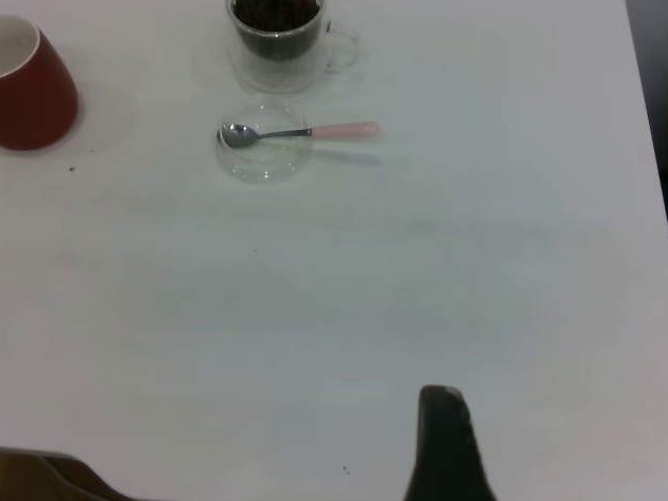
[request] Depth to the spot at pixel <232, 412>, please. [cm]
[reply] I'd say 46.7 centimeters.
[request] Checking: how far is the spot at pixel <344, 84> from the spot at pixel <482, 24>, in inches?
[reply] About 6.3 inches apart.
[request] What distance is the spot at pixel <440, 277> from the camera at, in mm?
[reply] Roughly 521 millimeters from the viewpoint.
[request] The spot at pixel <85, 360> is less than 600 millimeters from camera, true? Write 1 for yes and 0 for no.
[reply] 1
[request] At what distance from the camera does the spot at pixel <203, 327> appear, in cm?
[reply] That's 49.9 centimeters.
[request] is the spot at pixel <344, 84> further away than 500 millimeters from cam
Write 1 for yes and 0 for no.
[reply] 1
